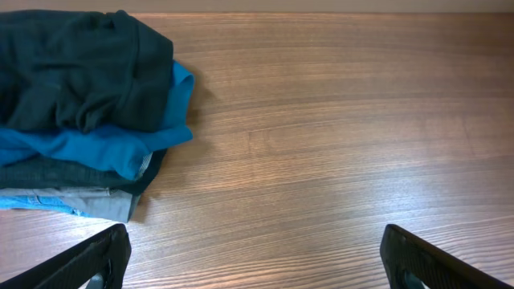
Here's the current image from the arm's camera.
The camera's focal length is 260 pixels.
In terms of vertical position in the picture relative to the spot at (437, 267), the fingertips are further up.
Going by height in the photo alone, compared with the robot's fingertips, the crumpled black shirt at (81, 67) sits higher.
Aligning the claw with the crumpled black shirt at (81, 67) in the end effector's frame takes 0.21 metres to the left and 0.02 metres up.
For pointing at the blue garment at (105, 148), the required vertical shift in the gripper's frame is down.
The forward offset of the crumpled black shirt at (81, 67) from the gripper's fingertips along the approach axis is 0.24 metres.
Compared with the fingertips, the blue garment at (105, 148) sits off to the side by 0.18 metres to the left.
